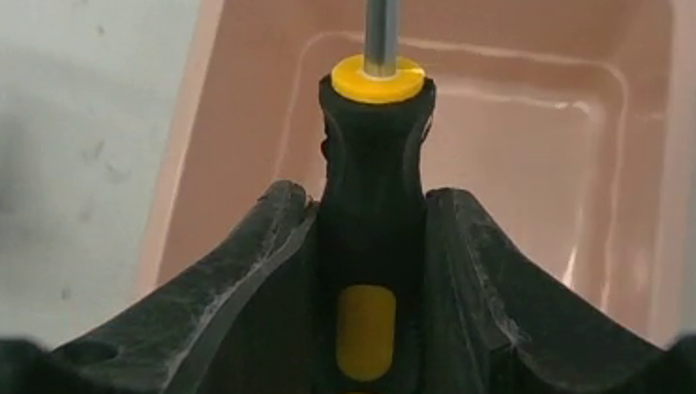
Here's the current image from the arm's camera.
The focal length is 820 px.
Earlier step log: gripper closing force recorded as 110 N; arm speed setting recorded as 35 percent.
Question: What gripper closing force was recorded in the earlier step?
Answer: 110 N

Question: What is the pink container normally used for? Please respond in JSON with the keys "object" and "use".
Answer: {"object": "pink container", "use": "holding or storing items"}

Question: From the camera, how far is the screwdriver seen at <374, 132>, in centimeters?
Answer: 12.5

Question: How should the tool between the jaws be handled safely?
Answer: It should be held firmly by its handle, with the metal end directed away from people.

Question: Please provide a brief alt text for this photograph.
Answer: A robotic gripper holds a tool with a black and yellow handle above a pink container.

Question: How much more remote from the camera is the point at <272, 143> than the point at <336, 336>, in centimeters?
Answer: 31.0

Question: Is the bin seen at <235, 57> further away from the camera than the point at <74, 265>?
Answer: no

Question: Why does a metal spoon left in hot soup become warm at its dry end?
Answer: Heat travels along the metal by conduction from the hot end to the cooler end.

